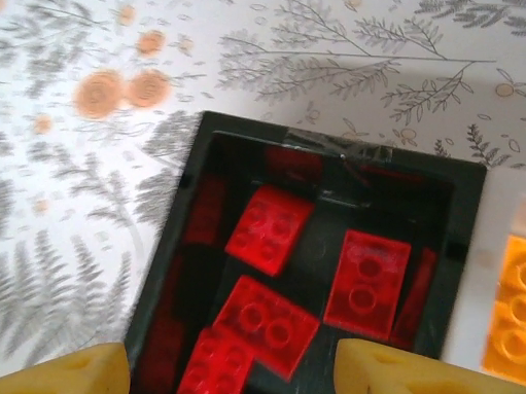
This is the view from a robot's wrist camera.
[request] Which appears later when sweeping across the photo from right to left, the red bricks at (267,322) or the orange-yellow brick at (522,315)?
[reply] The red bricks.
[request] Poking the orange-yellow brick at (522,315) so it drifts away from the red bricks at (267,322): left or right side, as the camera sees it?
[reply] Left.
